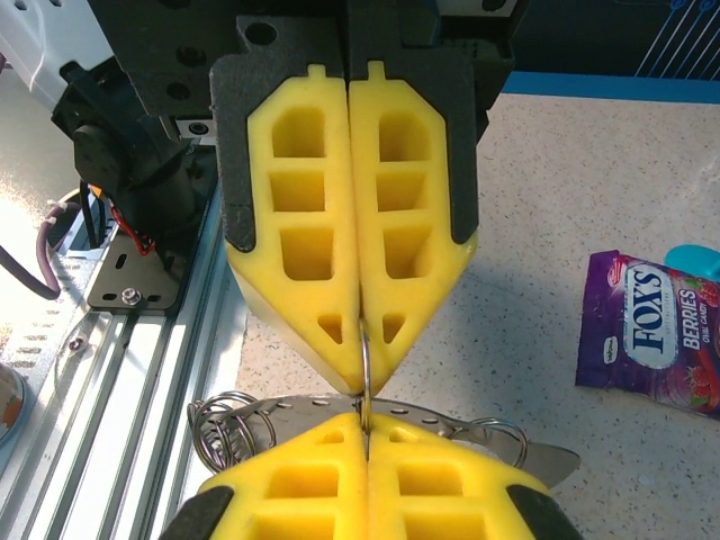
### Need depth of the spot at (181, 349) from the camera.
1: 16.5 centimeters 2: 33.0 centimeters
2

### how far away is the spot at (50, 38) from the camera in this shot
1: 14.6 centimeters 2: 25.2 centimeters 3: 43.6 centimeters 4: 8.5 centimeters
2

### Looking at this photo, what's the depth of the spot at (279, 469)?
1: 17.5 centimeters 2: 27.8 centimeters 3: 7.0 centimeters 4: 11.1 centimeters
3

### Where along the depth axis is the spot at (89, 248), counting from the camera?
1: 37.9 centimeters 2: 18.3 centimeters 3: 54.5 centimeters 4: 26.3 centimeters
1

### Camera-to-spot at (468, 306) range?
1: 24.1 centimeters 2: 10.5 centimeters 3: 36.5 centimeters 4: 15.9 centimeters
3

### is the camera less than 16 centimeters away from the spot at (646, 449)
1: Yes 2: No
2

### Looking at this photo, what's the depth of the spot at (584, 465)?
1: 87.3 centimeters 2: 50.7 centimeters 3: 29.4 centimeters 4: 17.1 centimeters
3

